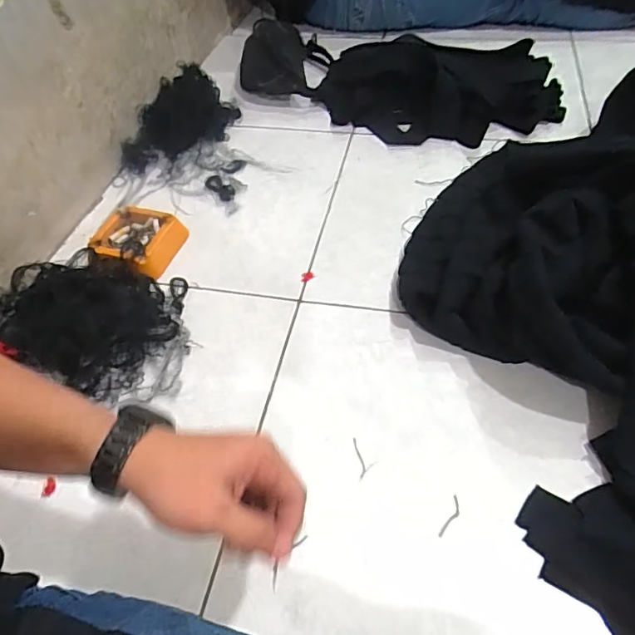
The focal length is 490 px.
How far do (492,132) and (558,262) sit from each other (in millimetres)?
372

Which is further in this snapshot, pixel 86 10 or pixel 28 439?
pixel 86 10

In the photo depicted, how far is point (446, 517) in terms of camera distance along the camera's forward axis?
454 millimetres

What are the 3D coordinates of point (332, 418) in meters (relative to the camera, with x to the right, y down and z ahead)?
(0.016, 0.108, 0.526)

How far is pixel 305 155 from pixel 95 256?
0.38 m

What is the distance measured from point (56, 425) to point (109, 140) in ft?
2.10

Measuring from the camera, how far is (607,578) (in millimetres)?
412

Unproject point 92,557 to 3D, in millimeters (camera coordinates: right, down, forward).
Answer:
(-208, 222, 455)

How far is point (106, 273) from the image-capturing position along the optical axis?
0.65 metres

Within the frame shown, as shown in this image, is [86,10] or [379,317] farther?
[86,10]

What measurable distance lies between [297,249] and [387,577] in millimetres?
426

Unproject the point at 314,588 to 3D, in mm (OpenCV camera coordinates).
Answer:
(-3, 237, 429)

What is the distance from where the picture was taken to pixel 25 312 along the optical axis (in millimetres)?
576

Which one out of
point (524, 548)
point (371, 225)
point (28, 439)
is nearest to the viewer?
point (28, 439)

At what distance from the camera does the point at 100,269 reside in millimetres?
655

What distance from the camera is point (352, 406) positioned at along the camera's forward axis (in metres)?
0.53

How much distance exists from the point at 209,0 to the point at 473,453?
1083 mm

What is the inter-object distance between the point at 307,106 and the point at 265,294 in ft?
1.47

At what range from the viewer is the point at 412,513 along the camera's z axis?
458mm

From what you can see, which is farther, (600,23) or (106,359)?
(600,23)

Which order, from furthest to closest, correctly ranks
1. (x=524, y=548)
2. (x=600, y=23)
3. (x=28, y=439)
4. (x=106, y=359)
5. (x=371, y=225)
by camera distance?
(x=600, y=23)
(x=371, y=225)
(x=106, y=359)
(x=524, y=548)
(x=28, y=439)

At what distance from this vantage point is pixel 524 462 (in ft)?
1.58

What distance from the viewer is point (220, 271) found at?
676 mm
